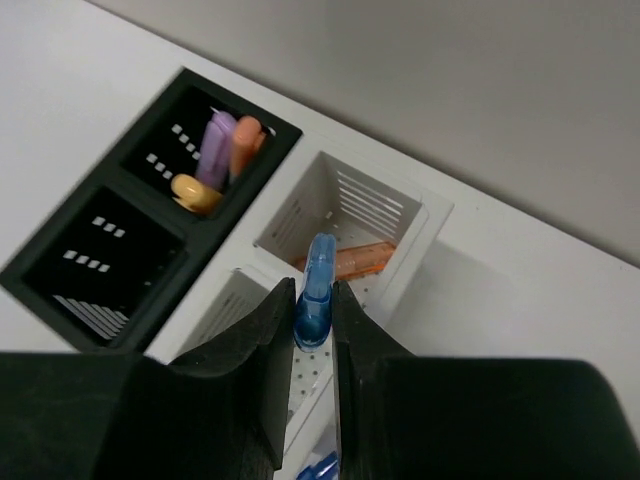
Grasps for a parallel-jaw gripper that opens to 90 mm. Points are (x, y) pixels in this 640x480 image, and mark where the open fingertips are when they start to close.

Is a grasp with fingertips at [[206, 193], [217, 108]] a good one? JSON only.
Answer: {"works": false, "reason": "misses"}

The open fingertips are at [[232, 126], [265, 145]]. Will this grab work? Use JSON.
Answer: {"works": true}

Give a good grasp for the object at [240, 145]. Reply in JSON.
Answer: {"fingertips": [[224, 126], [272, 146]]}

